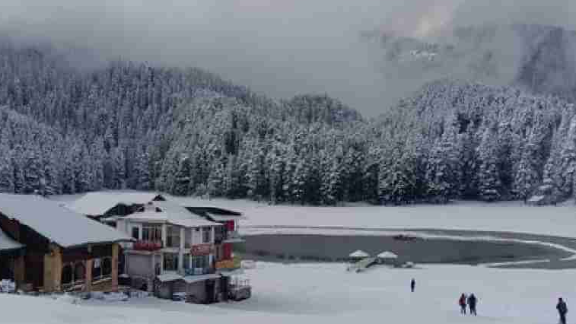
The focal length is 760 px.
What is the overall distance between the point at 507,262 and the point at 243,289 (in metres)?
36.1

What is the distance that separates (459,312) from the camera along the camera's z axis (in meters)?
41.6

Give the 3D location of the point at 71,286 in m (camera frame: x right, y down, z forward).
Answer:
(-11.81, 6.78, 40.88)

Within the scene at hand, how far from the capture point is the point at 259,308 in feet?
145

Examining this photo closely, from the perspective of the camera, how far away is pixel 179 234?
47.6m

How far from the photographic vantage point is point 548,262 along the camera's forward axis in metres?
74.6

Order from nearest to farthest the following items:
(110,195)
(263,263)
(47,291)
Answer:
1. (47,291)
2. (110,195)
3. (263,263)

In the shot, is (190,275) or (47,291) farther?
(190,275)

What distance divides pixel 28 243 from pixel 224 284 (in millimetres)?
13603

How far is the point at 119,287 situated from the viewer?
4567 cm

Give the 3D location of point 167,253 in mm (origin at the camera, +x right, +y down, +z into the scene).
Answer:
(-7639, 5785, 47591)

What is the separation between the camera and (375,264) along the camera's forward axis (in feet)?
233

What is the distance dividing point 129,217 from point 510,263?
136 feet

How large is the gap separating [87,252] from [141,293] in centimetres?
418

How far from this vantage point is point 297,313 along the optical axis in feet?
129

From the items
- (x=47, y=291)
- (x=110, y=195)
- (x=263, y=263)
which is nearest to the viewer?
(x=47, y=291)

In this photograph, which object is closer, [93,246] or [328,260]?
[93,246]

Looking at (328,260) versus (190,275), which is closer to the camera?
(190,275)

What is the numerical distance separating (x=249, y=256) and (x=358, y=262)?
43.9ft

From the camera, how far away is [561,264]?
7312 cm

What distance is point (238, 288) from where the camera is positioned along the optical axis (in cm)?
4960

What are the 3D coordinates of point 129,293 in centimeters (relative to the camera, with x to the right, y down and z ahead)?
(-916, 764, 4355)

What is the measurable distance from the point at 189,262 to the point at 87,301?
10267 millimetres
